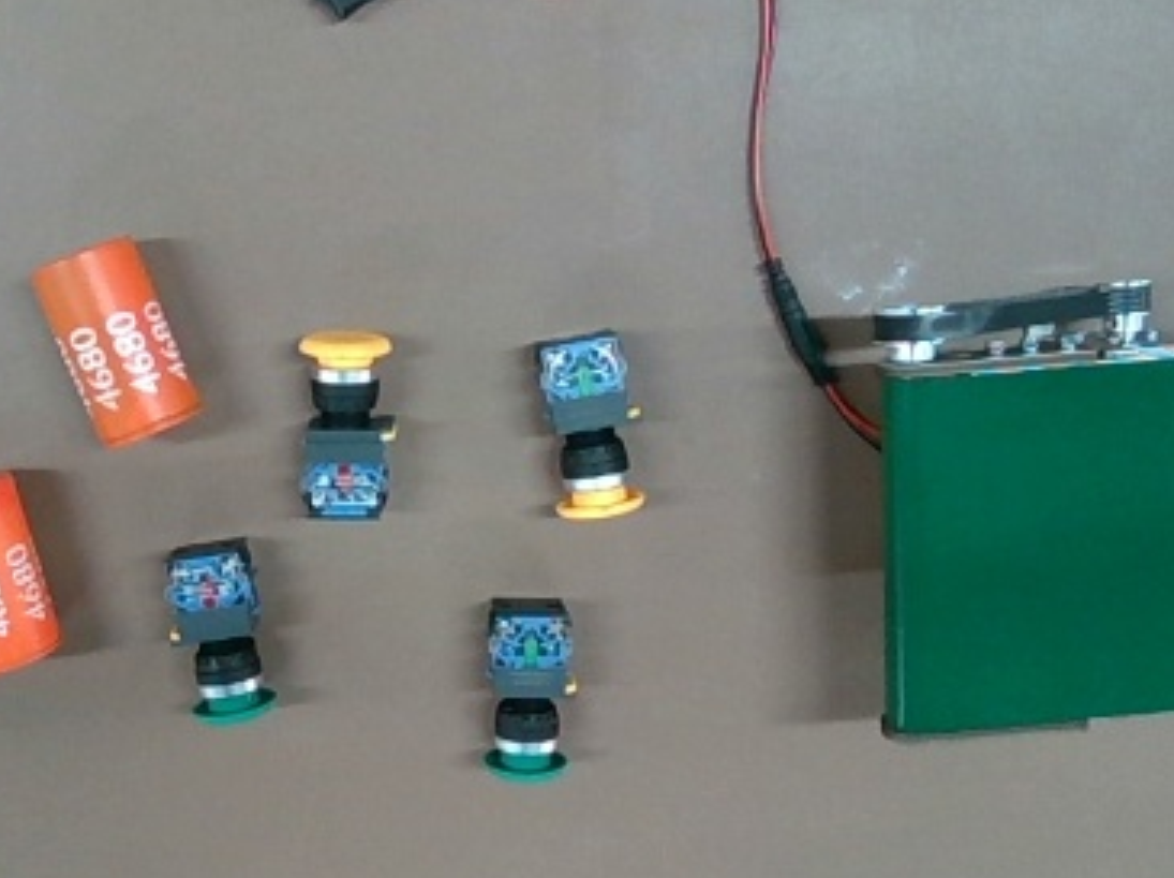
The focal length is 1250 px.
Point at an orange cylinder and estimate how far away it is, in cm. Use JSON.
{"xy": [101, 300], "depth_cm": 50.6}
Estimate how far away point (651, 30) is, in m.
0.521
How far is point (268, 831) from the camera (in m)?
0.595
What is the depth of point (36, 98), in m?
0.524
